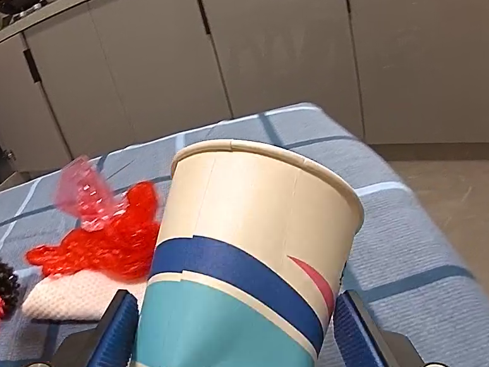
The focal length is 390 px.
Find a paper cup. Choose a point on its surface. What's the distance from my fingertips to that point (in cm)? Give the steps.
Where the fingertips would meet: pixel (236, 308), depth ≈ 12.9 cm
Paper cup: pixel (258, 228), depth ≈ 10.3 cm
Forward = object depth - fingertip depth = 10.3 - 12.9 = -2.6 cm
Right of the fingertips ≈ 0.6 cm
Down from the fingertips ≈ -2.9 cm
Straight-line distance = √(forward² + right² + down²) = √((-2.6)² + 0.6² + (-2.9)²) = 3.9 cm
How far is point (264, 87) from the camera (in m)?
1.175
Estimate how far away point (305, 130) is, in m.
0.414
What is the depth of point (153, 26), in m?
1.161
